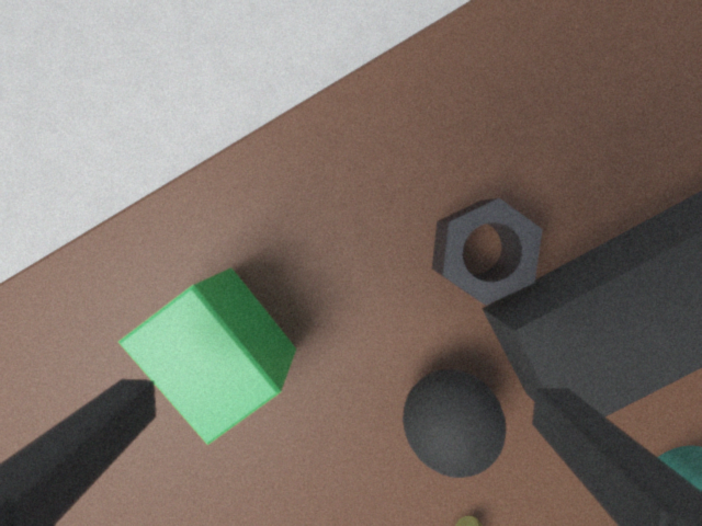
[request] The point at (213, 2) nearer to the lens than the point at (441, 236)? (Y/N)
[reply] N
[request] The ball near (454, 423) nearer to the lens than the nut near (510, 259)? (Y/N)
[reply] Y
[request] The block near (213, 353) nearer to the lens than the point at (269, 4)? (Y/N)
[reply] Y
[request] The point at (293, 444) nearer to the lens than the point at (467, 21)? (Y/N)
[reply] N
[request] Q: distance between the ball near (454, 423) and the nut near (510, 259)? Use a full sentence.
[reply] The direct distance between the ball near (454, 423) and the nut near (510, 259) works out to 73 mm.
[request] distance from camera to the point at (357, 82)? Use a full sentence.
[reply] In camera coordinates, the point at (357, 82) has a depth of 159 mm.
